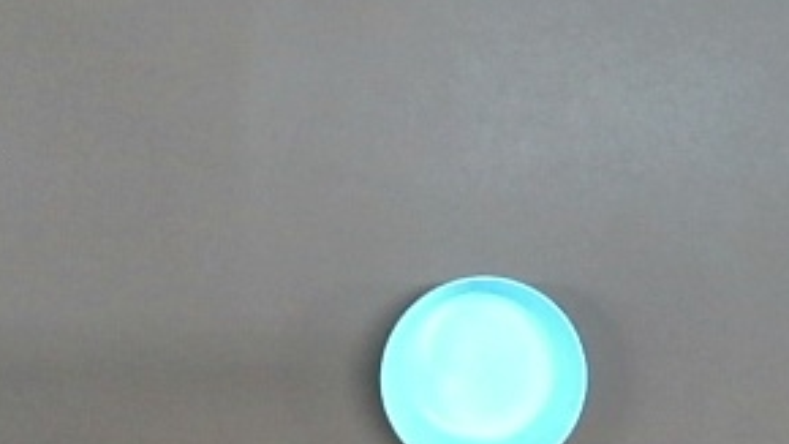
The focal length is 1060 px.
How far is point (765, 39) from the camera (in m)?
0.634
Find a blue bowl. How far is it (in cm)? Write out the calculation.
Location: (482, 379)
Opposite edges: (379, 378), (589, 378)
Size in pixels = 589 - 379 = 210 px
Actual size: about 12.5 cm
Distance = focal length * actual size / size in pixels = 1060 * 12.5 / 210 = 63.1 cm
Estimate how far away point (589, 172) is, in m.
0.645
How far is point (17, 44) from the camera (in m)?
0.636
